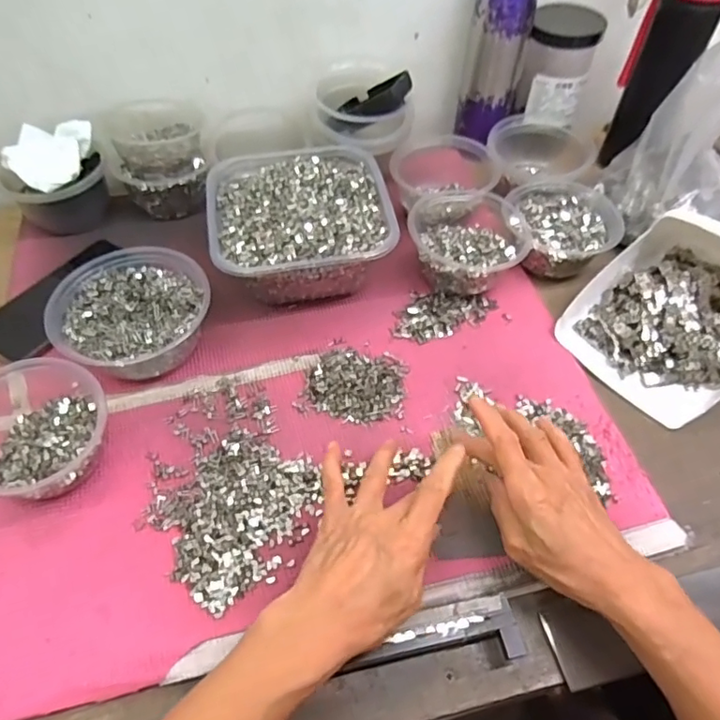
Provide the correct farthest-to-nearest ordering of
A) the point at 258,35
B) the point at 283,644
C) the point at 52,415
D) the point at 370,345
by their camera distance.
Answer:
the point at 258,35, the point at 370,345, the point at 52,415, the point at 283,644

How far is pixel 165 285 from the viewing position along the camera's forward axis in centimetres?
51.3

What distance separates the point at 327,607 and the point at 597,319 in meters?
0.374

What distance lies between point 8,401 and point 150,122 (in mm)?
345

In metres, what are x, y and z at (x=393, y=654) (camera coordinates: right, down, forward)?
(0.021, 0.188, 0.352)

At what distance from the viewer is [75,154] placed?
0.571 meters

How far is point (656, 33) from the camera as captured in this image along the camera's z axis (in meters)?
0.589

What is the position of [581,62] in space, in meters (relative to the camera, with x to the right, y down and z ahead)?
(0.256, -0.344, 0.637)

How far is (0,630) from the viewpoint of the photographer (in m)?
0.373

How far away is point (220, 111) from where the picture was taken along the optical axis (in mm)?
644

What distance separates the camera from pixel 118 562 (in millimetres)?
405

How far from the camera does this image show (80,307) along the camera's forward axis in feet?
1.613

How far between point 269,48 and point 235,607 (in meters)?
0.562

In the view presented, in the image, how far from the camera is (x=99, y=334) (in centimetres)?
48.1

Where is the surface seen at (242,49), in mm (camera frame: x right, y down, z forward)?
(-129, -342, 606)

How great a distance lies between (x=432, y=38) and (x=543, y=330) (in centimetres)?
37.6

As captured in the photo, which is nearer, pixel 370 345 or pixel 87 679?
pixel 87 679

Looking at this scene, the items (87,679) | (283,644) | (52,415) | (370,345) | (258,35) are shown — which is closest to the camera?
(283,644)

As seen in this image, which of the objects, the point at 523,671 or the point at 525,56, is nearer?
the point at 523,671

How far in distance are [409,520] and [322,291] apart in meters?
0.256

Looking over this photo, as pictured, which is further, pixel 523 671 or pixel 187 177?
pixel 187 177

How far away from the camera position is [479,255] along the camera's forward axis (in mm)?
525

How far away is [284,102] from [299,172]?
13.9 cm
